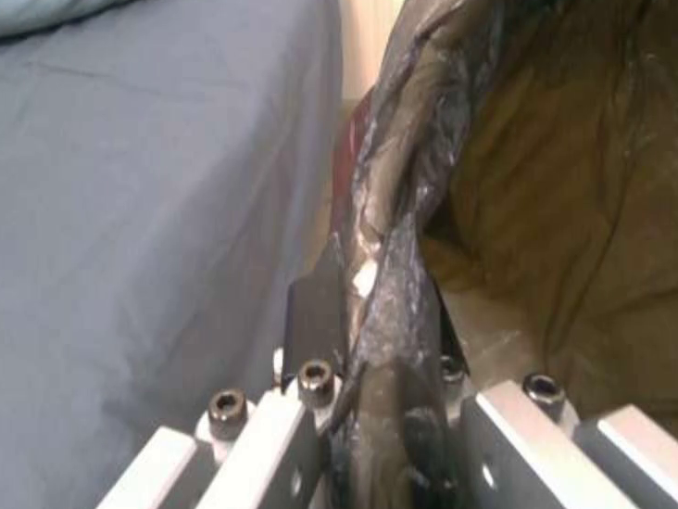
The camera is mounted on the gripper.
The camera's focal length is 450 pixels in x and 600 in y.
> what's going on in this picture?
a gripper with white and black parts has a bunched-up piece of dark, see-through plastic between its jaws, next to something covered in grey fabric.
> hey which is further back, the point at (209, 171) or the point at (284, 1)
point at (284, 1)
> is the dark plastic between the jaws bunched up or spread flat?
it's bunched up and twisted where the jaws are.
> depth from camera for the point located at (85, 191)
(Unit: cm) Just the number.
40.1
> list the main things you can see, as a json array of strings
["gripper", "dark see-through plastic", "grey fabric", "bolts"]
